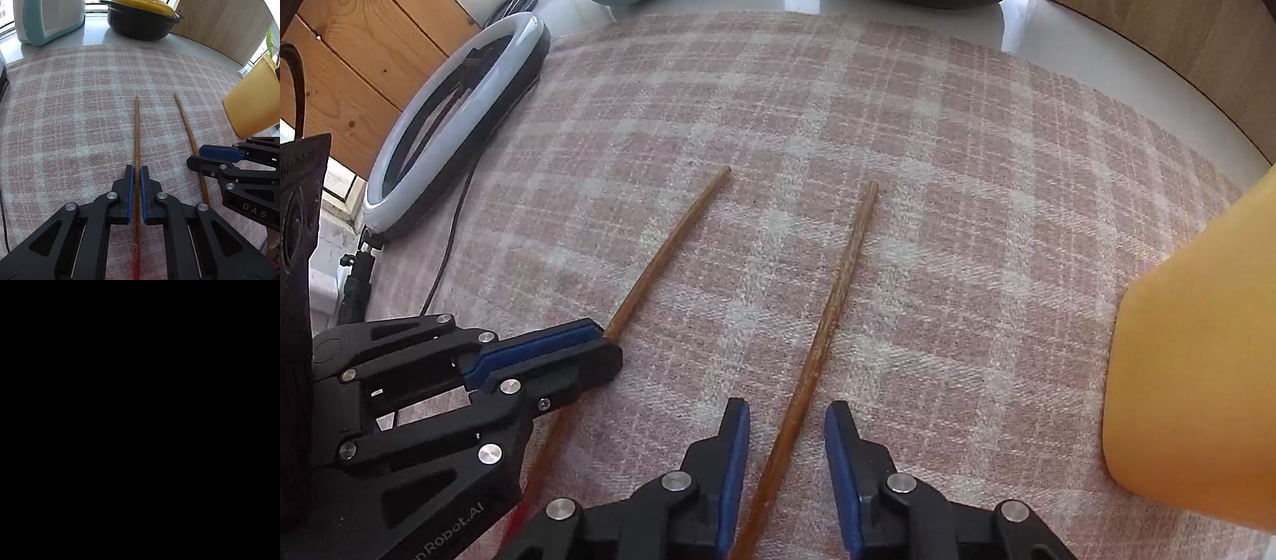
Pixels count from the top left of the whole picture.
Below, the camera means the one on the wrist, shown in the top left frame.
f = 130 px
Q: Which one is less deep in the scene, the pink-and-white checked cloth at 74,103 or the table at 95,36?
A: pink-and-white checked cloth
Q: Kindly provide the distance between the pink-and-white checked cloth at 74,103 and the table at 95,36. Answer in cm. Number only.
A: 17.4
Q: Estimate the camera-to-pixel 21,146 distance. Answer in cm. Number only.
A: 9.9
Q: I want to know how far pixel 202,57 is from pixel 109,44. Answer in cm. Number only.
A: 25.5
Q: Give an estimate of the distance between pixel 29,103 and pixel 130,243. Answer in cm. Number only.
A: 19.3
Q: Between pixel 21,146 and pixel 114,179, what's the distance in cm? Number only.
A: 10.8
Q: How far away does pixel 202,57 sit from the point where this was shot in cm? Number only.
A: 28.7
